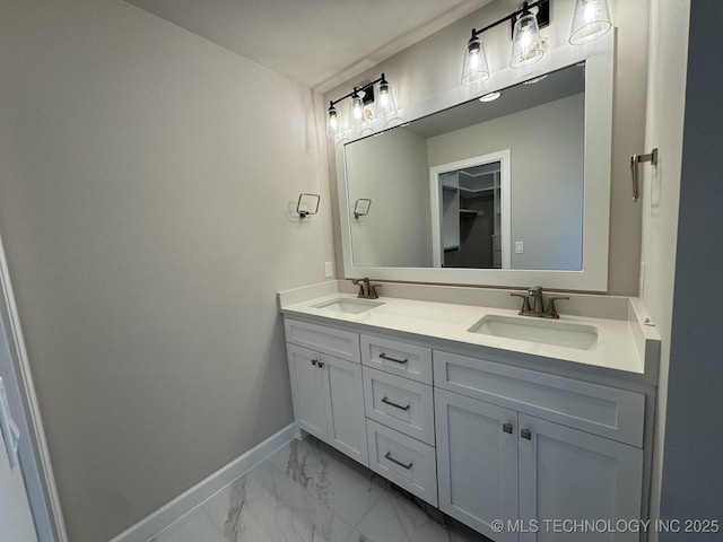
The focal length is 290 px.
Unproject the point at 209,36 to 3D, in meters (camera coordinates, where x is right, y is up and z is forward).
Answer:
(-0.77, 1.18, 1.45)

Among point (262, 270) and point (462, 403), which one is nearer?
point (462, 403)

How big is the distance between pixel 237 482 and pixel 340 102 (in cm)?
242

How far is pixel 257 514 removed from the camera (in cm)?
139

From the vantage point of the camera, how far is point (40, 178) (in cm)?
105

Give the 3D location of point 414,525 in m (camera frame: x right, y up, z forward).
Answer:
(0.24, -1.14, 1.29)

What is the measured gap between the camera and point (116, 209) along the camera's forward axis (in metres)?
1.21

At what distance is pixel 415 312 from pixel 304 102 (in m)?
1.57

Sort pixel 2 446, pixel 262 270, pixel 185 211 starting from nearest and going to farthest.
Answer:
pixel 2 446 → pixel 185 211 → pixel 262 270

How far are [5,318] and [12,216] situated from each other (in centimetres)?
36

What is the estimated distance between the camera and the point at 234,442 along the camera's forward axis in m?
1.63

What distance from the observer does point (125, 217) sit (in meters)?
1.24

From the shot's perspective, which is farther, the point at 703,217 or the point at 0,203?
the point at 0,203

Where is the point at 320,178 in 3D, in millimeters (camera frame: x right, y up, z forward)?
(-298, 666, 2072)

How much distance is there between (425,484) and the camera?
4.13ft

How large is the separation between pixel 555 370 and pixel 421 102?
1.47 metres

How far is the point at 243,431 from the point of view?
65.6 inches

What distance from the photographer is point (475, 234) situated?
5.13 feet

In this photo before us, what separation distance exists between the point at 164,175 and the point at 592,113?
1.87m

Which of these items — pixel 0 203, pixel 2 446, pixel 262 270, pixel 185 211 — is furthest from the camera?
pixel 262 270

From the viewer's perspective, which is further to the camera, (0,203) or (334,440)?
(334,440)

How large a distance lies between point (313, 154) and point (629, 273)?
6.09 feet

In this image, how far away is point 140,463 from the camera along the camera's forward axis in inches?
51.3
